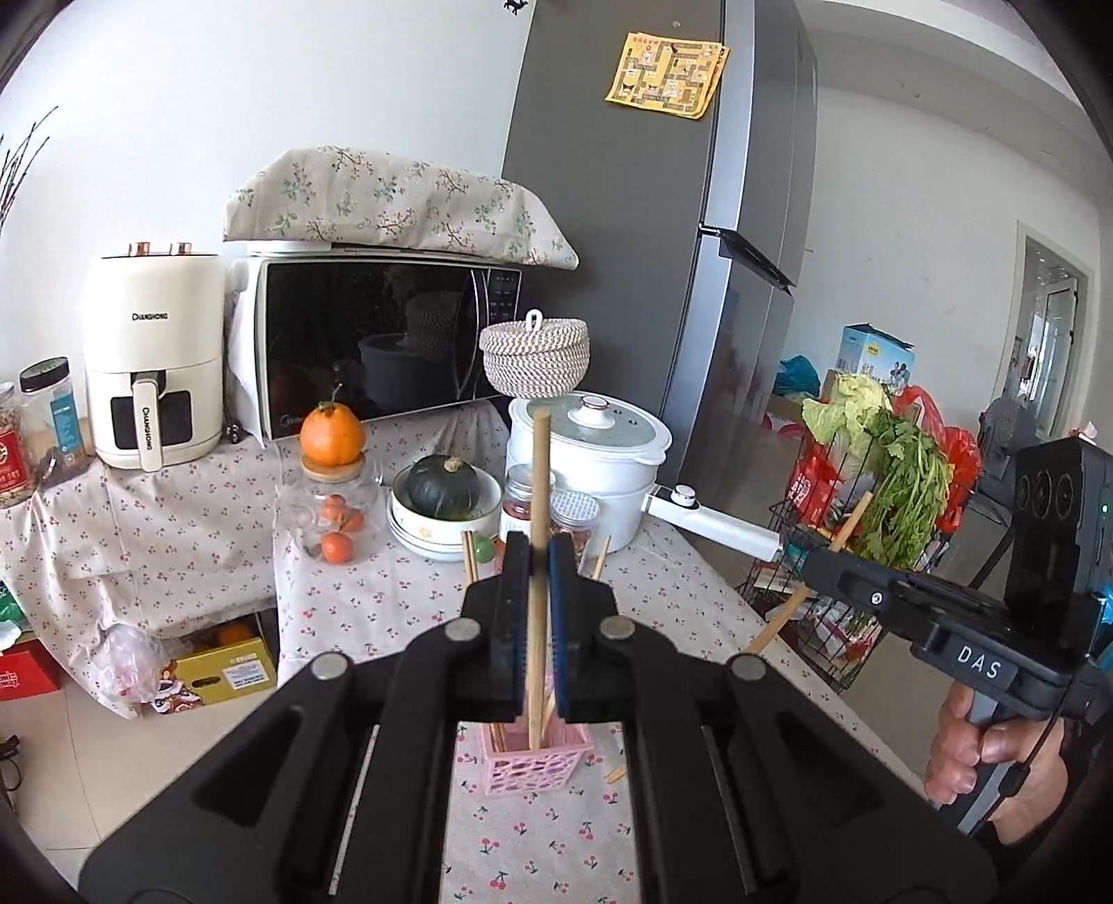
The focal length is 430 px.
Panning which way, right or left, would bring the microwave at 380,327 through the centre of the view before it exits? left
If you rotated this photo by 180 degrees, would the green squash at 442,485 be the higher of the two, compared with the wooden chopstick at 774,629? no
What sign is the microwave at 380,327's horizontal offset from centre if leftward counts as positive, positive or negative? positive
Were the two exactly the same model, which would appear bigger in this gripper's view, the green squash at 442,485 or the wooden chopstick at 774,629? the wooden chopstick
